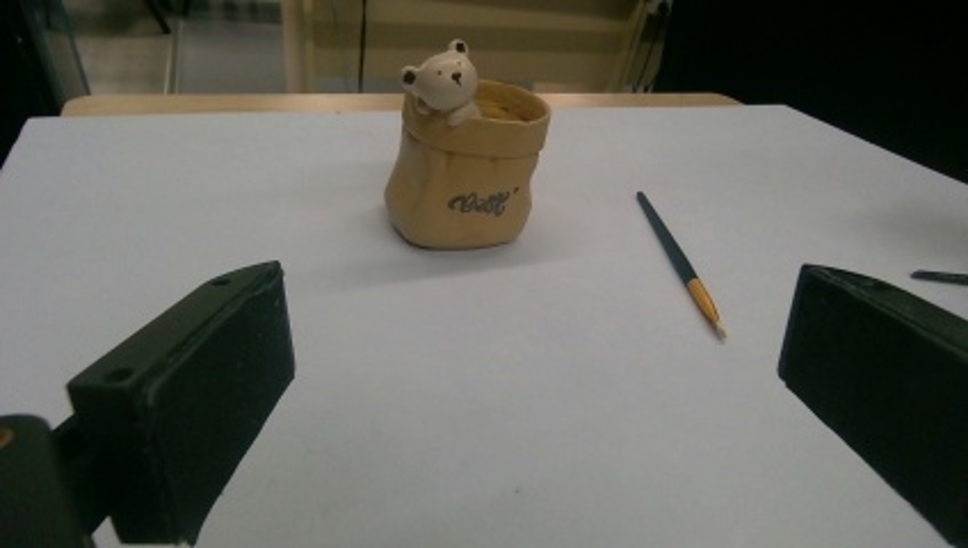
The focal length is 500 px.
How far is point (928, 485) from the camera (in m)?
0.07
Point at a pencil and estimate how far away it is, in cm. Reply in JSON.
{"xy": [681, 263], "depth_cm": 29.9}
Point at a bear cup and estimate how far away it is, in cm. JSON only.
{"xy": [457, 188], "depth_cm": 25.3}
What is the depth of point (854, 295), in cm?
7.8
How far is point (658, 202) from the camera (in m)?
0.38
